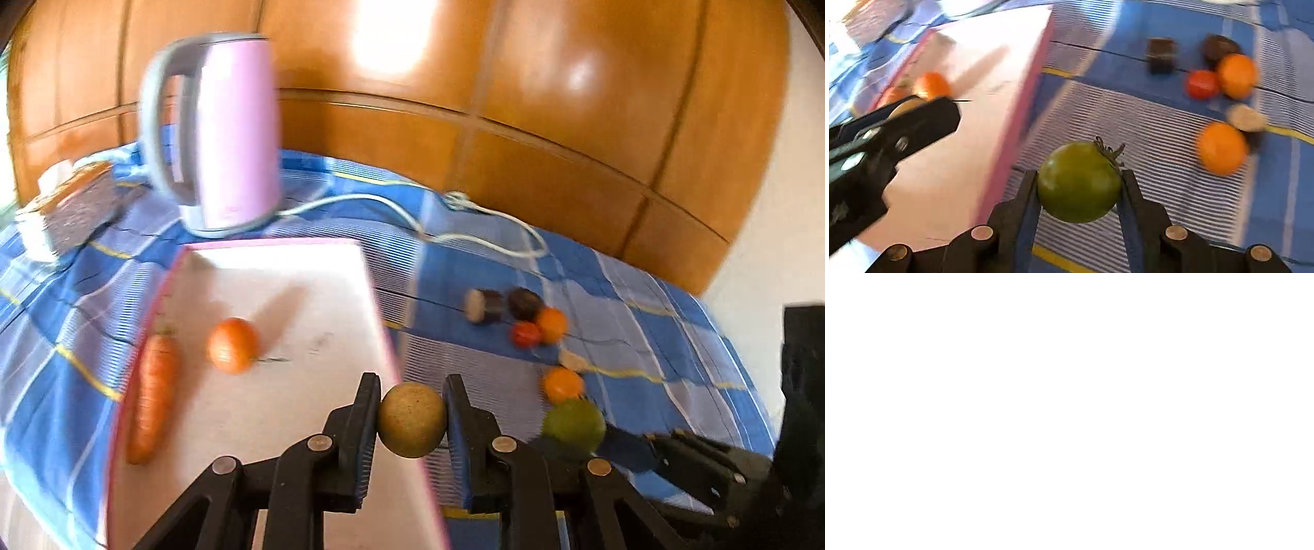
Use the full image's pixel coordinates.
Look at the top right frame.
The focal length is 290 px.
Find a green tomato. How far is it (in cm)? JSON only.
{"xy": [1079, 182], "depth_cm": 9.6}
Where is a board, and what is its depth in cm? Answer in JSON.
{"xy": [990, 72], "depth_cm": 30.3}
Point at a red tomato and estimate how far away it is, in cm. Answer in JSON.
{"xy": [1201, 84], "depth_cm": 22.3}
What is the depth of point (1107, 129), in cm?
22.8
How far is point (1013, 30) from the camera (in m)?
0.34
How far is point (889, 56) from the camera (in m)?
0.42
